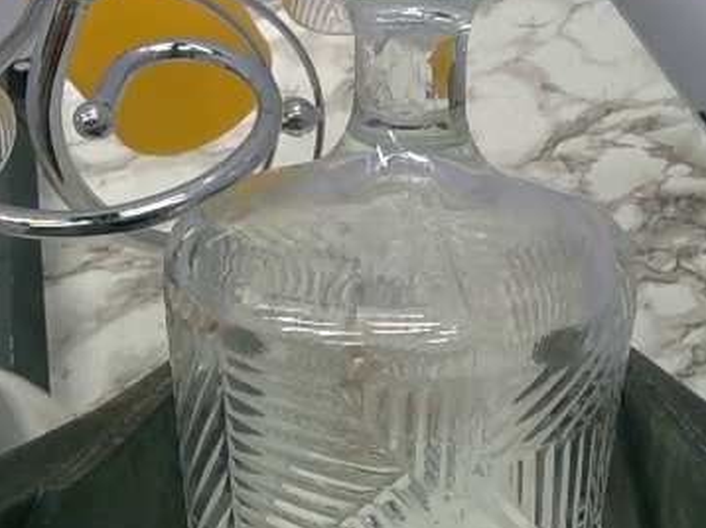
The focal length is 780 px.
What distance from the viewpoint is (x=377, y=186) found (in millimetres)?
104

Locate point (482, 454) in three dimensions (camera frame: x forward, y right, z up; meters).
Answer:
(0.097, 0.016, -0.024)

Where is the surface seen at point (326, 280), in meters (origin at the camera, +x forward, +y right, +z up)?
(0.095, -0.003, -0.002)

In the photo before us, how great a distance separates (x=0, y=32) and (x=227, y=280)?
631mm

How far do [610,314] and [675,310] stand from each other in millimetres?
389

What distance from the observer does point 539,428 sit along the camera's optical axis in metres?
0.099

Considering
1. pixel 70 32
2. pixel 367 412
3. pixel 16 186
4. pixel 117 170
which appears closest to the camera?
pixel 367 412

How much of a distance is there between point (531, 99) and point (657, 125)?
9.4cm

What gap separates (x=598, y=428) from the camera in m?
0.108

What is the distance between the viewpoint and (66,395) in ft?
1.628

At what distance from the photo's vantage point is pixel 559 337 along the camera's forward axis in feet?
0.308

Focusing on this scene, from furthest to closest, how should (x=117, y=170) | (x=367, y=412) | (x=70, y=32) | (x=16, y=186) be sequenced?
(x=117, y=170) → (x=16, y=186) → (x=70, y=32) → (x=367, y=412)

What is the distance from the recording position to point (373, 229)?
0.327 feet

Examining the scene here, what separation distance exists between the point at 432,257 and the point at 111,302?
0.464m

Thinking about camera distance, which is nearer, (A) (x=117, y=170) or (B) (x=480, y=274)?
(B) (x=480, y=274)

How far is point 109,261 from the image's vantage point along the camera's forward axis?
0.548 meters

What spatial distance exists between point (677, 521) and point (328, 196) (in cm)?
6.3

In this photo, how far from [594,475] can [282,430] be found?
0.047m

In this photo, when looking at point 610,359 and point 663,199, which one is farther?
point 663,199

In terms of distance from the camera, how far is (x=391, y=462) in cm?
9.7

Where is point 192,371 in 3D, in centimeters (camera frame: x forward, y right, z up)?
(10.6, -2.1, -1.4)

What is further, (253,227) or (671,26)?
(671,26)

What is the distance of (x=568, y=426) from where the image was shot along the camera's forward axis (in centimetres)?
10.1
